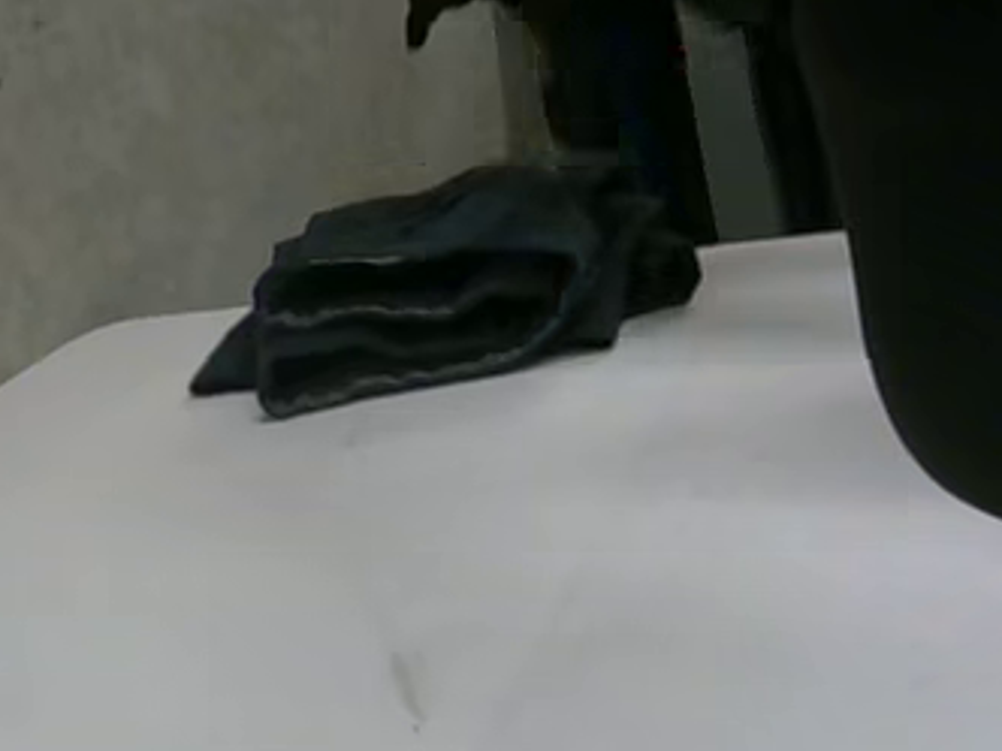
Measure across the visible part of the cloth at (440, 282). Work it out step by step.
Real span ~ 27.1 cm
Edge pixels: (231, 333), (668, 227)
Span in the image = sqrt((668 - 231)**2 + (333 - 227)**2) = 450 px
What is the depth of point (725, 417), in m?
0.51
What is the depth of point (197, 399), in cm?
73.1
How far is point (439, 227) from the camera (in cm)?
64.6
